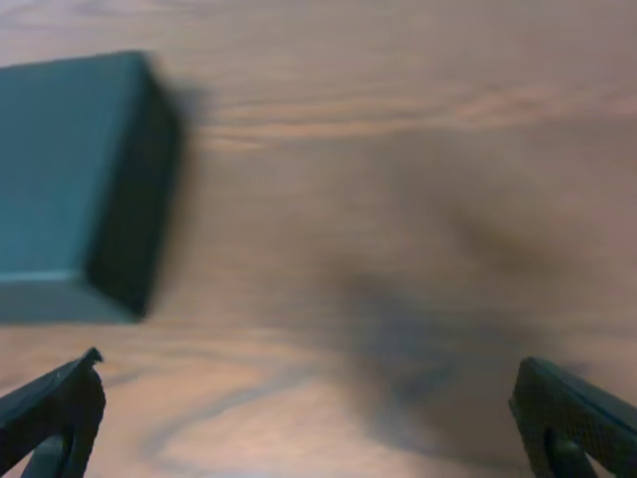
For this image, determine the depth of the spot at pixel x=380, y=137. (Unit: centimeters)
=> 34.1 centimeters
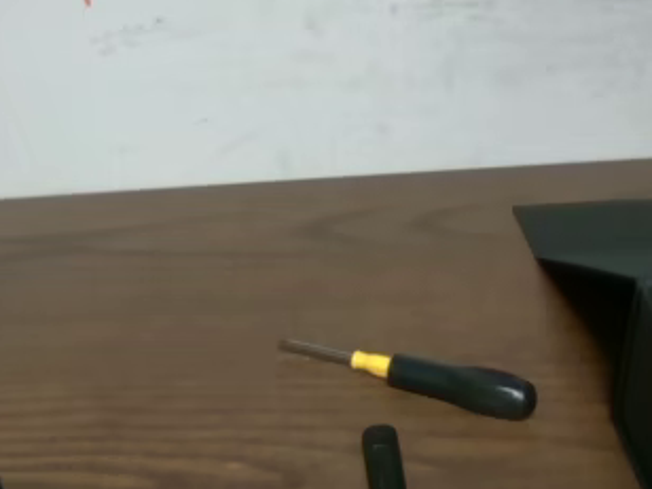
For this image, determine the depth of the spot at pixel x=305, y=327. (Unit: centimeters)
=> 42.4 centimeters
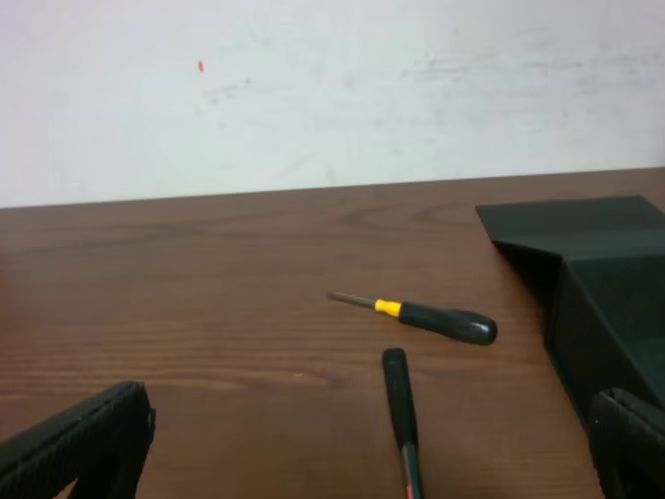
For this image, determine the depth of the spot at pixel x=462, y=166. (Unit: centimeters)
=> 59.7 centimeters
